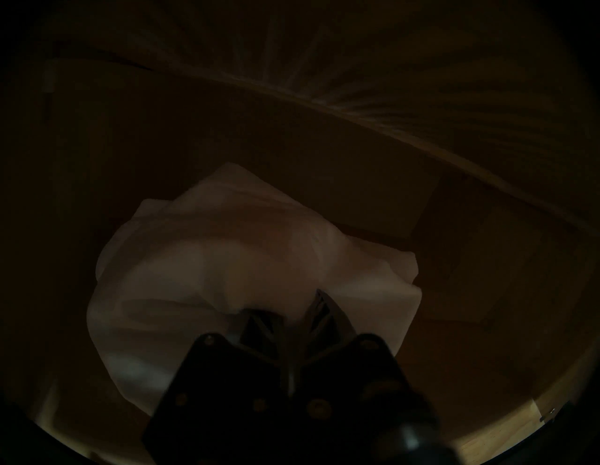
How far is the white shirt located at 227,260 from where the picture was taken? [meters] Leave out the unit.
0.104
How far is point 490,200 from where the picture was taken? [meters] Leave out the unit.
0.259
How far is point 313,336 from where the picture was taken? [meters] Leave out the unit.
0.090
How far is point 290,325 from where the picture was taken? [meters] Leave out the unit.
0.106
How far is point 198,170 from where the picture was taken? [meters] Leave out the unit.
0.299
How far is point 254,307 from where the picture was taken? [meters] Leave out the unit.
0.104
